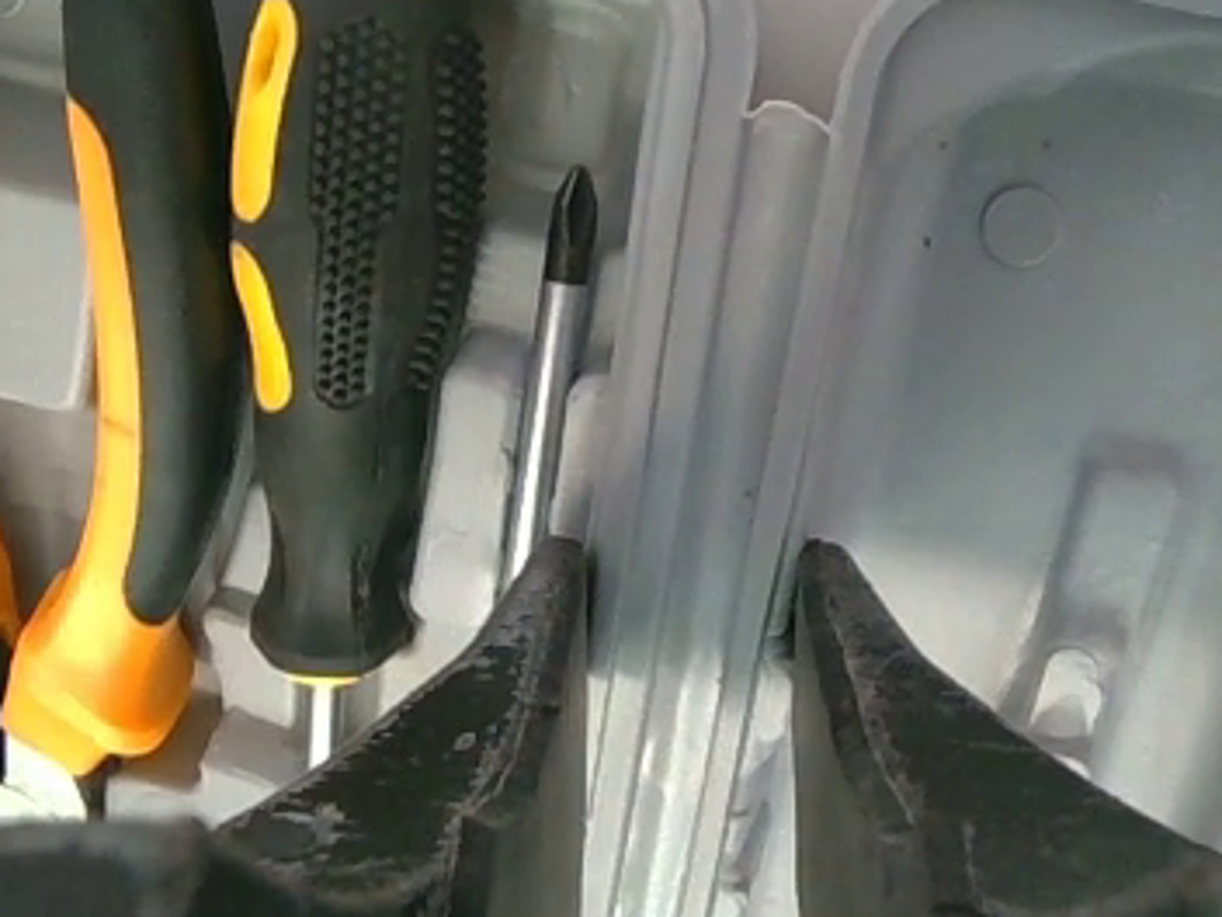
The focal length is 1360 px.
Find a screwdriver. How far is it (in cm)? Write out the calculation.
Pixel: (362, 109)
Endpoints: (241, 305), (466, 305)
Size in the image = 466 - 241 = 225 px
Actual size ~ 2.3 cm
Distance = focal length * actual size / size in the image = 1360 * 2.3 / 225 = 13.9 cm
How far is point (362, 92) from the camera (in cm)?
12.8
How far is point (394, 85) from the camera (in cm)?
12.8
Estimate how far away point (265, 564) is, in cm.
16.5
